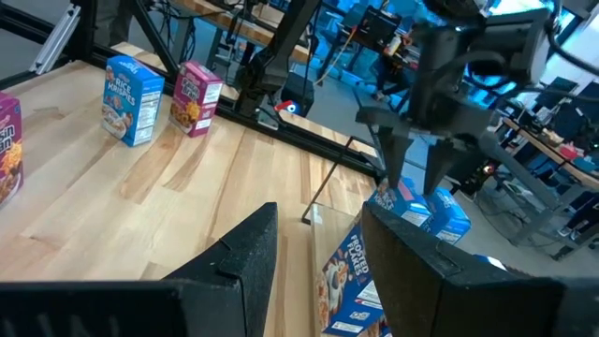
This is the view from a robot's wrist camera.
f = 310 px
[request] Give me the width of the pink Raisin Bran box near column 198, row 87, please. Use millimeters. Use a full sentence.
[reply] The width across the pink Raisin Bran box near column 198, row 87 works out to 80mm.
[request] which is deeper the pink Raisin Bran box near column 198, row 87 or the blue cereal box near column 447, row 226
Use a full sentence.
[reply] As for the pink Raisin Bran box near column 198, row 87 and the blue cereal box near column 447, row 226, the farther away is the pink Raisin Bran box.
[request] Determine the length of the pink Raisin Bran box near column 198, row 87. Use millimeters. Use a full sentence.
[reply] From one end to the other, the pink Raisin Bran box near column 198, row 87 is roughly 128mm.
[request] Distance of the blue cereal box near column 447, row 226 relative to the pink Raisin Bran box near column 198, row 87, in millimeters? Use a full sentence.
[reply] The blue cereal box near column 447, row 226 lies at a distance from the pink Raisin Bran box near column 198, row 87 of about 455mm.
